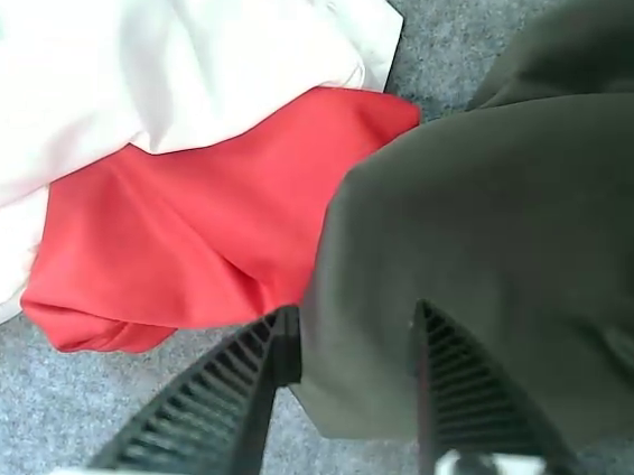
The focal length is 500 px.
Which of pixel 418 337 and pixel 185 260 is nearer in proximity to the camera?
pixel 418 337

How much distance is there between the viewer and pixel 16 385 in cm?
27.9

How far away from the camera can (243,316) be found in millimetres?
234

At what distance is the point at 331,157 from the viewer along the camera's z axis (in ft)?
0.671

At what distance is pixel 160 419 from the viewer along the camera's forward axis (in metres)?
0.091

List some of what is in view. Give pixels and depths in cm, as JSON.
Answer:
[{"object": "red shirt", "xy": [196, 224], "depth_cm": 22.0}]

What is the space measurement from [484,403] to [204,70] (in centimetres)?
17.0

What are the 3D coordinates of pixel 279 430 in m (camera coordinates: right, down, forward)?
(-0.019, 0.098, 0.259)

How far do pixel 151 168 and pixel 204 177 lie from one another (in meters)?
0.022

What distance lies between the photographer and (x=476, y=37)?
0.777 ft

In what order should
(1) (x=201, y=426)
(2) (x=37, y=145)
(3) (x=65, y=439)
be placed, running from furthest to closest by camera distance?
(3) (x=65, y=439) → (2) (x=37, y=145) → (1) (x=201, y=426)

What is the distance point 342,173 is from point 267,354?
10.8 centimetres

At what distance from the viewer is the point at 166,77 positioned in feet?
0.663

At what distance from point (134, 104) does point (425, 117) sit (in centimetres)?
13.0

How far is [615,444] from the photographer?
23.7cm

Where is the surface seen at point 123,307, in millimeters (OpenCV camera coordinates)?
(-84, 31, 224)

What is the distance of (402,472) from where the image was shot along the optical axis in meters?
0.250

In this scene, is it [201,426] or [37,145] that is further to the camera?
[37,145]
